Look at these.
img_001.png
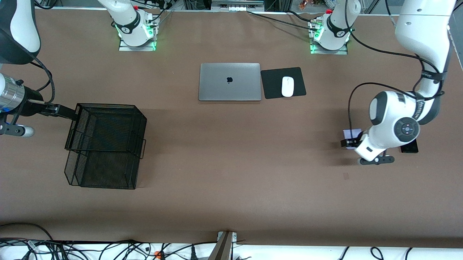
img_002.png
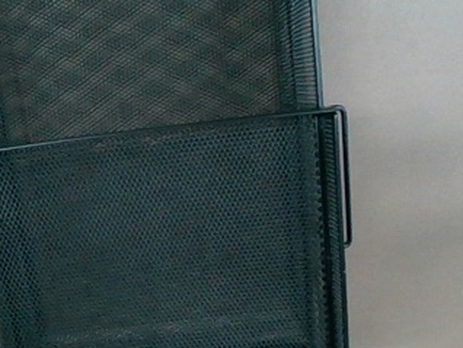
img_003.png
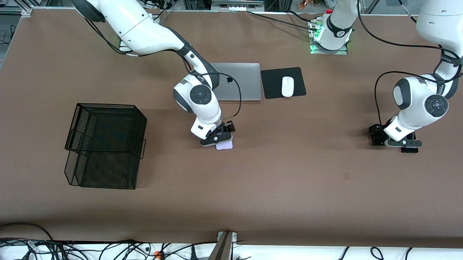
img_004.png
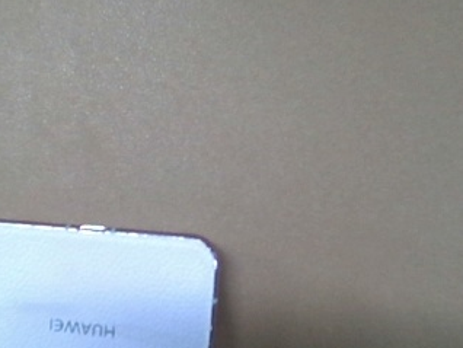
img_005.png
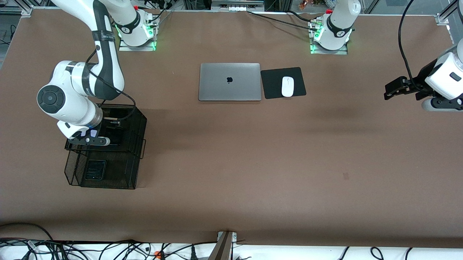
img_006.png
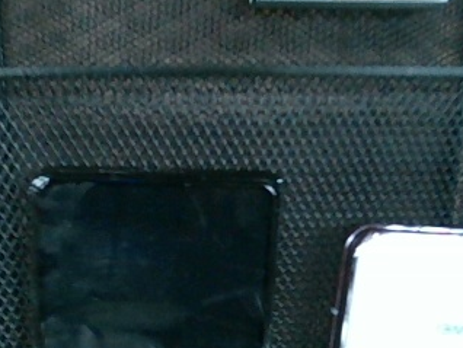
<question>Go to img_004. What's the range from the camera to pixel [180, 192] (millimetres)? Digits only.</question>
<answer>177</answer>
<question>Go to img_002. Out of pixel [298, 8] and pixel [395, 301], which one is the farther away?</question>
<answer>pixel [395, 301]</answer>
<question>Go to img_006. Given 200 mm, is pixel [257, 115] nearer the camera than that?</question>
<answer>no</answer>
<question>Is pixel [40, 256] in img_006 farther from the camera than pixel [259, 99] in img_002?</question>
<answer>no</answer>
